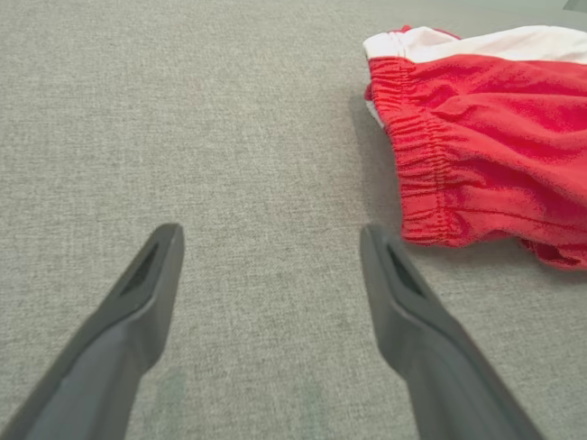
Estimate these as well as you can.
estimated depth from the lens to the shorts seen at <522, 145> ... 18.4 cm
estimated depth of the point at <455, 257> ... 19.2 cm
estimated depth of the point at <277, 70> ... 25.0 cm
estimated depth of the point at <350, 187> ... 20.2 cm
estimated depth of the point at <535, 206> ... 17.1 cm
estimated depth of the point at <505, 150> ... 17.3 cm
